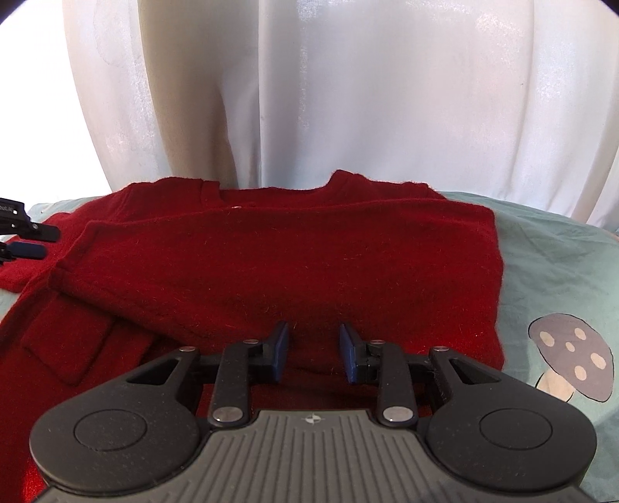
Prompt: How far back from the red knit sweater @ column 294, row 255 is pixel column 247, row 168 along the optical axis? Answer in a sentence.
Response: The difference in camera distance, pixel column 247, row 168 minus the red knit sweater @ column 294, row 255, is 20.1 cm.

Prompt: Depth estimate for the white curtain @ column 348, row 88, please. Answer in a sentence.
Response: The white curtain @ column 348, row 88 lies at roughly 28.4 cm from the camera.

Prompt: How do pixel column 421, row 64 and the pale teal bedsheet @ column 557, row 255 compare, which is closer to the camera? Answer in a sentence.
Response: When pixel column 421, row 64 and the pale teal bedsheet @ column 557, row 255 are compared by distance to the camera, the closer is the pale teal bedsheet @ column 557, row 255.

